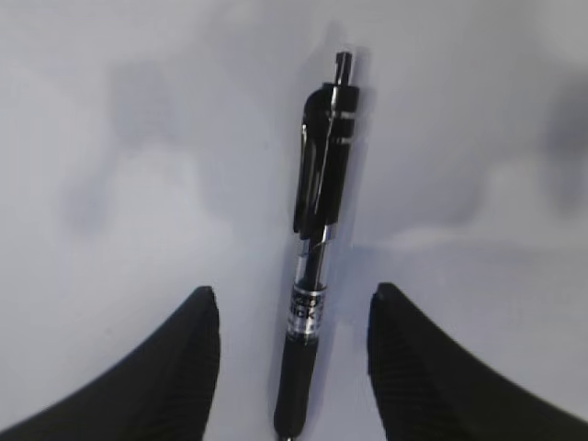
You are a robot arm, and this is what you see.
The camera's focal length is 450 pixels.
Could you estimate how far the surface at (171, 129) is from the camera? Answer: about 14.6 cm
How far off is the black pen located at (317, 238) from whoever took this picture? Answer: about 14.4 cm
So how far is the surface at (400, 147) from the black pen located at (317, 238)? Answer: about 3.9 cm
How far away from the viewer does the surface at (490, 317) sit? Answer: about 15.8 cm
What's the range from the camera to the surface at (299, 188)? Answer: about 14.3 cm
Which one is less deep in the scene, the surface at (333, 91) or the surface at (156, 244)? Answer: the surface at (333, 91)
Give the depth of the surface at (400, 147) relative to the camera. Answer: about 14.4 cm
